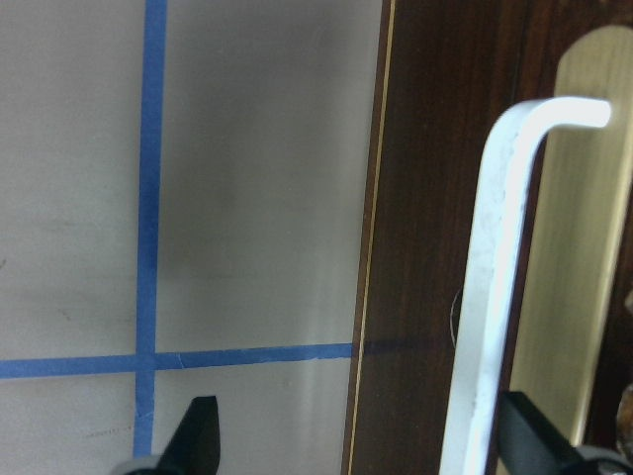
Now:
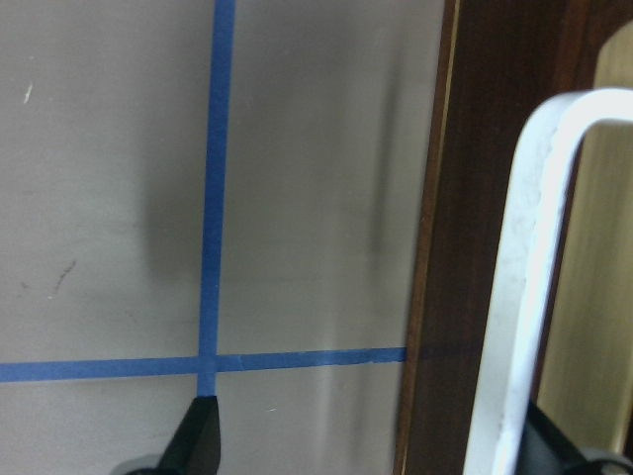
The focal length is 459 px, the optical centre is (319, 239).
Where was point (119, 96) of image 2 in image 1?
[47, 93]
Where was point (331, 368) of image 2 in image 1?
[275, 365]
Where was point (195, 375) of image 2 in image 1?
[133, 373]
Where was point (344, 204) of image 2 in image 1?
[284, 201]
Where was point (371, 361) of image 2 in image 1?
[316, 358]
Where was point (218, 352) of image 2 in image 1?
[156, 350]
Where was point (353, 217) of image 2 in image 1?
[294, 214]
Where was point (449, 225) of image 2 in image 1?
[387, 221]
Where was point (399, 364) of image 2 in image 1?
[345, 360]
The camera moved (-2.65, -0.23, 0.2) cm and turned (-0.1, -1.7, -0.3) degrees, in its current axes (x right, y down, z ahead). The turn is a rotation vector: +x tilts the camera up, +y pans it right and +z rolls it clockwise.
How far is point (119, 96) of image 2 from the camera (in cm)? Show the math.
Same point in image 1: (47, 93)
Lens distortion: small
Without the rotation = (47, 93) rotated by (0.1, 1.7, 0.3) degrees = (66, 93)
Parallax in x = 66 − 119 = -53 px
Pixels from centre = 66 − 319 = -253 px
Depth = (focal length × move right − pixels from centre × move ahead) / parallax = (459 × (-2.65) − (-253) × 0.2) / (-53) = (-1216.35 − (-50.6)) / (-53) = -1165.75 / (-53) = 22.0 cm
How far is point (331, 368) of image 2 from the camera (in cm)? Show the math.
Same point in image 1: (275, 365)
Lens distortion: small
Without the rotation = (275, 365) rotated by (0.1, 1.7, 0.3) degrees = (288, 364)
Parallax in x = 288 − 331 = -43 px
Pixels from centre = 288 − 319 = -31 px
Depth = (focal length × move right − pixels from centre × move ahead) / parallax = (459 × (-2.65) − (-31) × 0.2) / (-43) = (-1216.35 − (-6.2)) / (-43) = -1210.15 / (-43) = 28.1 cm
